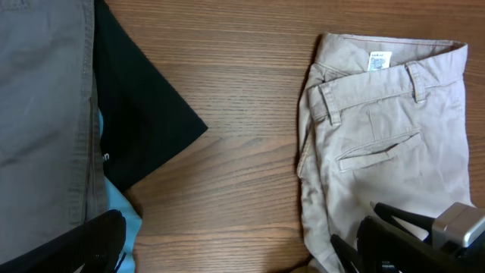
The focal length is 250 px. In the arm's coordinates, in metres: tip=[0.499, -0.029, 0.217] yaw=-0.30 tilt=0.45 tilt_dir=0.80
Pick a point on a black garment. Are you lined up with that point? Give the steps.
Black garment: at (154, 125)
Going straight down, the gripper lands at: (204, 154)
Offset right in the image ≈ -0.060 m
Offset up in the image ≈ 0.036 m
Image right, in the arm's axes = (cos(yaw), sin(yaw)) = (cos(-0.30), sin(-0.30)) = (0.955, -0.296)
Image up, in the arm's axes = (-sin(yaw), cos(yaw)) = (0.296, 0.955)
Move = offset right × image right + offset up × image up = -0.060 × (0.955, -0.296) + 0.036 × (0.296, 0.955) = (-0.047, 0.052) m
Goal = tip + move = (0.499, -0.029) + (-0.047, 0.052) = (0.452, 0.023) m
Length of the move = √((-0.047)² + 0.052²) = 0.070 m
Lined up (within 0.02 m)? 0.070 ≥ 0.02, so no
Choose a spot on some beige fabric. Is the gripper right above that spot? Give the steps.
Beige fabric: at (384, 145)
Going straight down, the gripper lands at: (204, 154)
Offset right in the image ≈ 0.243 m
Offset up in the image ≈ 0.011 m
Image right, in the arm's axes = (cos(yaw), sin(yaw)) = (cos(-0.30), sin(-0.30)) = (0.955, -0.296)
Image up, in the arm's axes = (-sin(yaw), cos(yaw)) = (0.296, 0.955)
Move = offset right × image right + offset up × image up = 0.243 × (0.955, -0.296) + 0.011 × (0.296, 0.955) = (0.235, -0.061) m
Goal = tip + move = (0.499, -0.029) + (0.235, -0.061) = (0.734, -0.090) m
Length of the move = √(0.235² + (-0.061)²) = 0.243 m
Lined up (within 0.02 m)? 0.243 ≥ 0.02, so no
